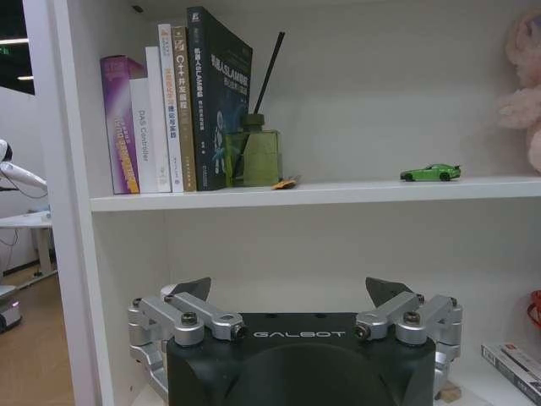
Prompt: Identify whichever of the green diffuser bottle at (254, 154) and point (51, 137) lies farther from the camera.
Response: point (51, 137)

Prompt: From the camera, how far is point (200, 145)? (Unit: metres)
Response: 0.479

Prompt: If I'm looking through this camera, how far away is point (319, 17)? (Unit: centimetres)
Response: 61.2

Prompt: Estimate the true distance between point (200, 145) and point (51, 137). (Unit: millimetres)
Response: 423

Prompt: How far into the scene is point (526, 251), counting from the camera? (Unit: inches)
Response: 25.0

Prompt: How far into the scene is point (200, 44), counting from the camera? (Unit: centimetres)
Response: 46.1

